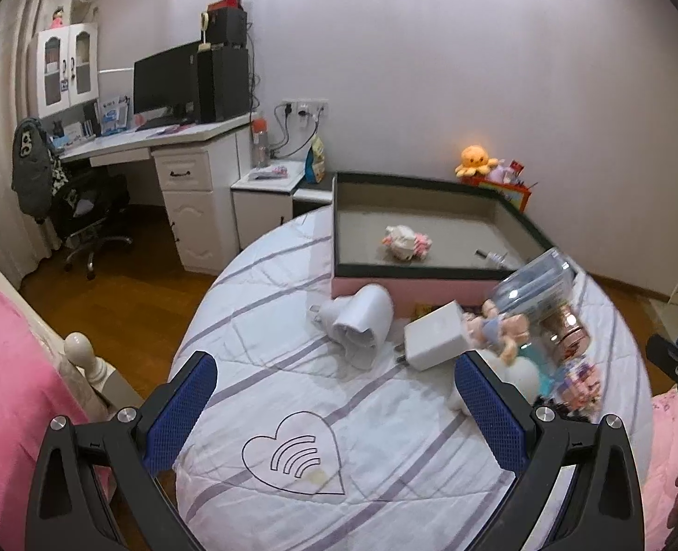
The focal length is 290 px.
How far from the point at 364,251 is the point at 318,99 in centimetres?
126.2

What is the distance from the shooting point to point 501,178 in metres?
1.16

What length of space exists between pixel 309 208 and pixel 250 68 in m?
0.86

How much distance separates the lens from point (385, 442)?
17.0 cm

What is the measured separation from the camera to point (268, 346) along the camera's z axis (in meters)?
0.23

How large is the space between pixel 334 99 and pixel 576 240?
5.640ft

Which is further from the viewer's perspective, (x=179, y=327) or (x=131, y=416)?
(x=179, y=327)

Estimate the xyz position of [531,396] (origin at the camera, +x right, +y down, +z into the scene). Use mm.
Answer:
(143, 90, 163)

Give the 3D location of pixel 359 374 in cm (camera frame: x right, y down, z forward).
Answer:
(1.6, 7.8, 21.5)

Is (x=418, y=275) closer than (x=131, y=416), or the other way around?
(x=131, y=416)

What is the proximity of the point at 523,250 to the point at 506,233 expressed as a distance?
0.166 feet

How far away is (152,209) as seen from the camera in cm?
186.0

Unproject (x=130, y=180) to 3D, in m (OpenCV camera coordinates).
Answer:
(-1.626, -0.733, 1.712)

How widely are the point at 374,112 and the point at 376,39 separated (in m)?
0.39

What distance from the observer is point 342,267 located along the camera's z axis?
0.23m

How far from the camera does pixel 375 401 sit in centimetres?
19.6

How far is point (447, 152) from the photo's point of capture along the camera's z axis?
130.6 cm

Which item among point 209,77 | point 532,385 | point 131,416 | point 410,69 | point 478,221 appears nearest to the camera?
point 131,416

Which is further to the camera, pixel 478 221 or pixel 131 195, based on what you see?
pixel 131 195

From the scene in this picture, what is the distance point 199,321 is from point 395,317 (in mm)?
186

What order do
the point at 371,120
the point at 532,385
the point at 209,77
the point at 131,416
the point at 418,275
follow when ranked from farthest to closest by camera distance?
the point at 371,120 → the point at 209,77 → the point at 418,275 → the point at 532,385 → the point at 131,416

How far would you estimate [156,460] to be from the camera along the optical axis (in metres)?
0.06

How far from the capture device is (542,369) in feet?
0.70
